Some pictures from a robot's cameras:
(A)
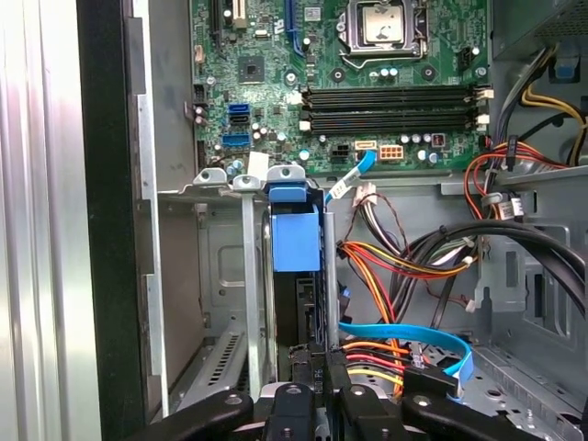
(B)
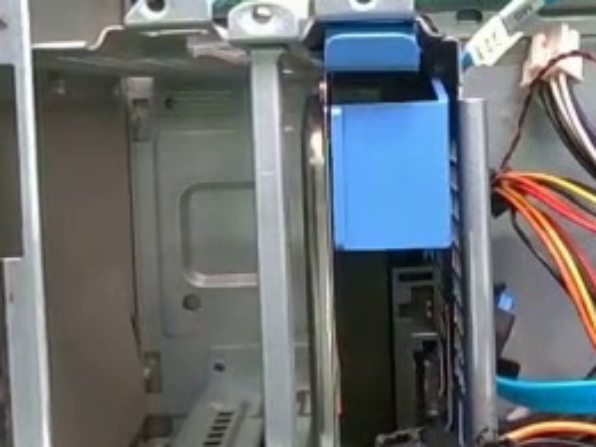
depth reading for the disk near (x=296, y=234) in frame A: 16.7 cm
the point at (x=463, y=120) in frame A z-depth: 29.9 cm
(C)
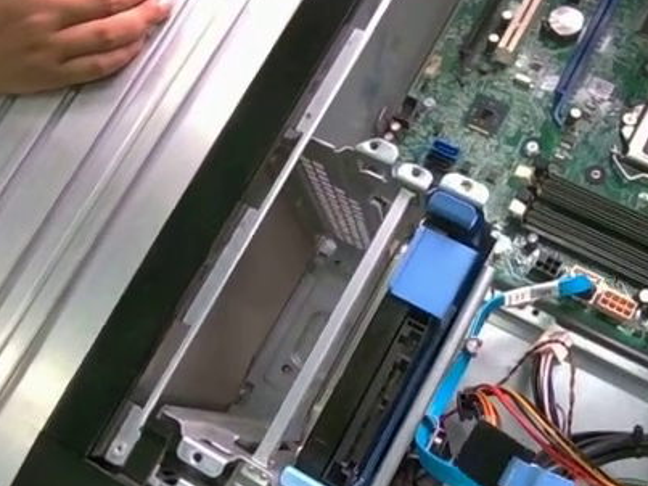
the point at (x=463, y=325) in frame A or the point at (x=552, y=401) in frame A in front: The point at (x=552, y=401) in frame A
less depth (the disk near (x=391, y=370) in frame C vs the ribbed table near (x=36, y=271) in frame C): The disk
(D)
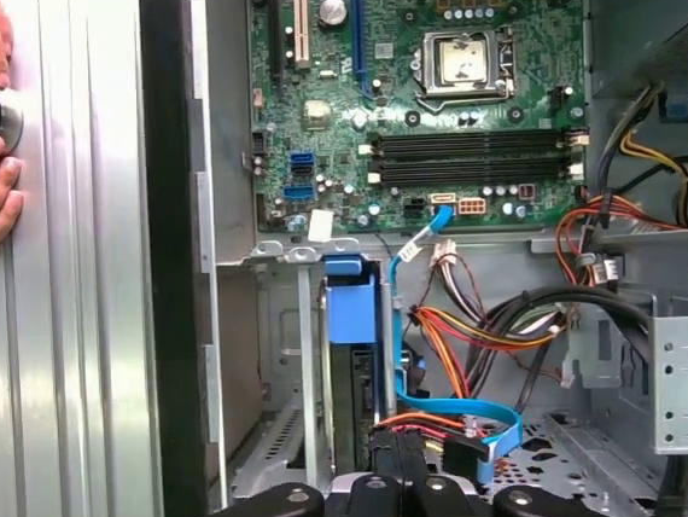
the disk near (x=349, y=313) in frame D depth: 22.1 cm
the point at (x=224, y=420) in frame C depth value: 27.2 cm
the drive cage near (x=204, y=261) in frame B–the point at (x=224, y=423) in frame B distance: 5.7 cm
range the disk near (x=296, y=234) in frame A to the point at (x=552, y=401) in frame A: 18.7 cm
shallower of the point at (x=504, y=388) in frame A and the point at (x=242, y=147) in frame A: The point at (x=504, y=388) in frame A
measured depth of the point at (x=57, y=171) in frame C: 44.1 cm
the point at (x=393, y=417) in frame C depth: 21.3 cm
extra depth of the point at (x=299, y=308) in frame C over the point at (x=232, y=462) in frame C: 17.2 cm
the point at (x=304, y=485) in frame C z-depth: 19.9 cm
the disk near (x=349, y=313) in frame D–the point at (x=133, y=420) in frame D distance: 27.3 cm
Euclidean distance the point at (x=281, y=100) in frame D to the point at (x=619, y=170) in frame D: 26.0 cm
